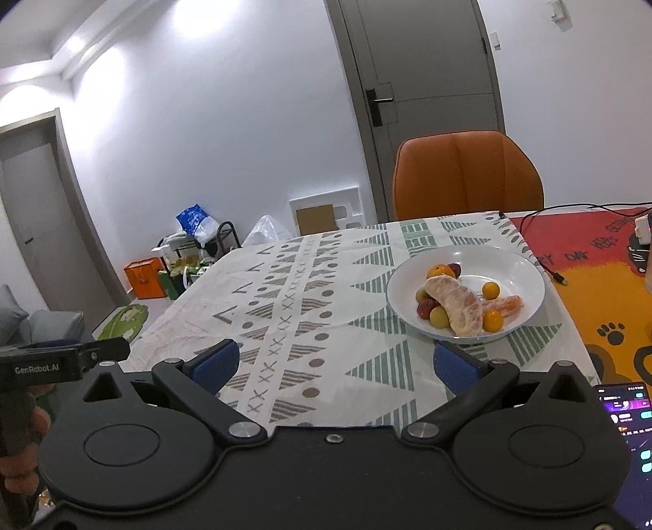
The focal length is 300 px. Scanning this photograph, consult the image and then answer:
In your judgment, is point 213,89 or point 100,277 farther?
point 100,277

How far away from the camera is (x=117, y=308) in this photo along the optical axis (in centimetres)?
241.7

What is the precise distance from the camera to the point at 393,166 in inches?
69.19

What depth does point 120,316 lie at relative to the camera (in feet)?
7.43

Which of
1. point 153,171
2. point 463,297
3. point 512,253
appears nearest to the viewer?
point 463,297

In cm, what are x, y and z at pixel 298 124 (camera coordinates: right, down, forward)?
(-22.1, -89.1, 172.2)

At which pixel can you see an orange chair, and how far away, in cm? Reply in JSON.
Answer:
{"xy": [468, 175], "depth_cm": 84.9}

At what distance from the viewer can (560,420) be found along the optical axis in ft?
0.16

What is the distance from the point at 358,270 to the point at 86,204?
2.81m

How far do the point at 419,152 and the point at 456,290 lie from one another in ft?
2.09

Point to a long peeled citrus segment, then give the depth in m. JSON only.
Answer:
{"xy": [456, 304], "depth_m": 0.327}

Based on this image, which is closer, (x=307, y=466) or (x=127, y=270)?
(x=307, y=466)

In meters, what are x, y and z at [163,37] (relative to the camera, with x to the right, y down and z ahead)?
(-1.246, -1.677, 1.456)

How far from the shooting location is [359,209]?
189.8cm

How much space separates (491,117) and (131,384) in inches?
77.94

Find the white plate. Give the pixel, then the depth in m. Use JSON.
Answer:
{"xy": [525, 277], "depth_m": 0.349}

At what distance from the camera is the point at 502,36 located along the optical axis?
1071 millimetres

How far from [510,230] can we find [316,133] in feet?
4.99

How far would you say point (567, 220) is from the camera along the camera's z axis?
0.52 metres

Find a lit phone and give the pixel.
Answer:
(627, 431)

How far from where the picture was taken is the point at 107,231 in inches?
89.24
